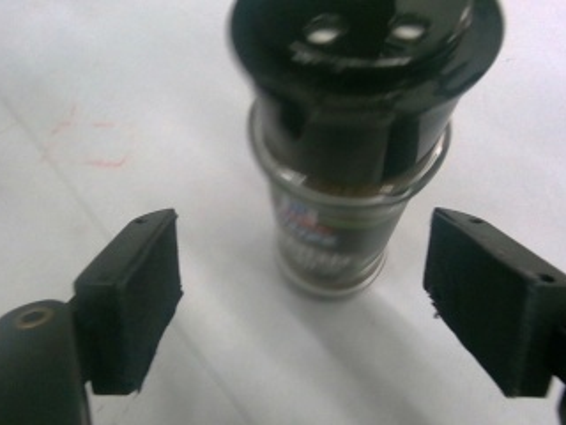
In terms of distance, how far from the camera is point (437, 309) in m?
0.096

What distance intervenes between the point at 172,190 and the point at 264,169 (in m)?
0.096

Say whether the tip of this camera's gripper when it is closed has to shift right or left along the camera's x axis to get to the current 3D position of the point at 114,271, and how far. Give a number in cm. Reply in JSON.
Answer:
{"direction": "left", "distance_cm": 3.2}

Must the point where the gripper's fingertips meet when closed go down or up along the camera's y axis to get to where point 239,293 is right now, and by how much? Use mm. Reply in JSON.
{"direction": "down", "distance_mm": 24}

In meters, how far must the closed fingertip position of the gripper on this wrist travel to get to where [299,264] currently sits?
0.016

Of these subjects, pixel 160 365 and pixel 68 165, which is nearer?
pixel 160 365

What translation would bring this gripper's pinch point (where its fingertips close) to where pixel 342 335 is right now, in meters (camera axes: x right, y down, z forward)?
(0.016, 0.037, 0.023)

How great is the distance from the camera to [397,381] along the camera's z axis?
12.8cm

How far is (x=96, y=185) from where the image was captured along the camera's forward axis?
170 mm

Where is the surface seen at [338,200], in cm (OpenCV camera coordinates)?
(1.1, -0.2, 7.7)

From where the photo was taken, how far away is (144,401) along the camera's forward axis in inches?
5.09

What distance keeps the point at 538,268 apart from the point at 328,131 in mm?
47

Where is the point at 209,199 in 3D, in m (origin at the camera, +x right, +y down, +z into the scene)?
(-0.031, -0.006, 0.163)

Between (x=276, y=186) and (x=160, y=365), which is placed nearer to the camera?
(x=276, y=186)

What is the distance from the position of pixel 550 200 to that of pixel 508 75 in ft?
0.222

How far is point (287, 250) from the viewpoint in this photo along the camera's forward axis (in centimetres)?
12.4

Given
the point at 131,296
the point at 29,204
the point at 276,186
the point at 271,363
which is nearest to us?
the point at 131,296

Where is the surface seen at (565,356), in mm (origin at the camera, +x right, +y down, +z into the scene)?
(49, 25, 68)

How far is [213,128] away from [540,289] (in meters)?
0.147

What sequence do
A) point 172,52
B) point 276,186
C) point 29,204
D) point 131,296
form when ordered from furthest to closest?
1. point 172,52
2. point 29,204
3. point 276,186
4. point 131,296

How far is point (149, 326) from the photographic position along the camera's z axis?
70 millimetres

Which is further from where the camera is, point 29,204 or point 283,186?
point 29,204

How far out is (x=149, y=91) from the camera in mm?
194

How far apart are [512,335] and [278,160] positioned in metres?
0.055

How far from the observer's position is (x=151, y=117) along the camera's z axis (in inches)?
7.32

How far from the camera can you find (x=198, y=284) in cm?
14.7

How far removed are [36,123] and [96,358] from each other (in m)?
0.174
